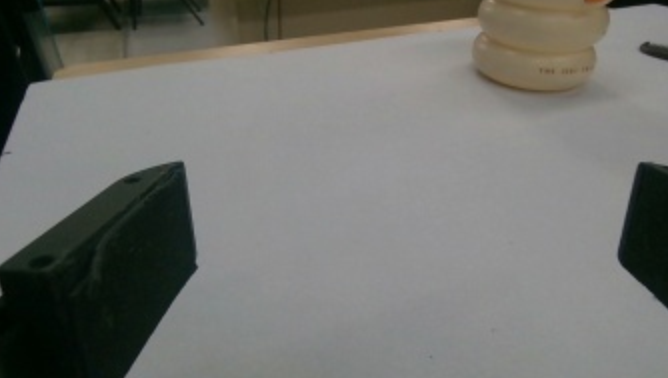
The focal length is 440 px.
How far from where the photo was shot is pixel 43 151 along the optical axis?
273 mm

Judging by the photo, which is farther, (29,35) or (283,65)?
(29,35)

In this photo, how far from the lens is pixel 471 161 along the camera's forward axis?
0.26 metres

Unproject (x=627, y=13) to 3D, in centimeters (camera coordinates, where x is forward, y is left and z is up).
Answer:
(56.5, -40.7, 24.4)

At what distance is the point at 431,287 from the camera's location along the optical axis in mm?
180

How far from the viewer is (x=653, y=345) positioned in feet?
0.51

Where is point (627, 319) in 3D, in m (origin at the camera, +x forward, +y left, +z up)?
(0.164, -0.115, -0.051)

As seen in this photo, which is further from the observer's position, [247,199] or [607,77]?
[607,77]

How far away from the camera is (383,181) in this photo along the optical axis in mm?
243

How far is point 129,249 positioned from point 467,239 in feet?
0.54

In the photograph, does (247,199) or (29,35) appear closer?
(247,199)

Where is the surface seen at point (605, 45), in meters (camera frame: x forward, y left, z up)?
(0.451, -0.298, 0.158)

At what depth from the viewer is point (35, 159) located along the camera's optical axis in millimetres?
266

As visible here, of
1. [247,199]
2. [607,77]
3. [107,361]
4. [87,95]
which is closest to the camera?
[107,361]

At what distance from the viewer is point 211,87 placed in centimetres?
35.5

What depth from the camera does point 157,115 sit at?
314mm

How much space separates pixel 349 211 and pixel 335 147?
6.6 cm

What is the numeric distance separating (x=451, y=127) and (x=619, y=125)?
0.12 metres

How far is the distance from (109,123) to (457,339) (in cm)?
26.6

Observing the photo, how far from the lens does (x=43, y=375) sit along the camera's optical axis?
2.44 inches

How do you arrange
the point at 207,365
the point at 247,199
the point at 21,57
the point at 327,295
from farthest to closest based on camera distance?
the point at 21,57, the point at 247,199, the point at 327,295, the point at 207,365

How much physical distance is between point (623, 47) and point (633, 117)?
0.19m

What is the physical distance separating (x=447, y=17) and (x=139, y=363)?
1.89 meters
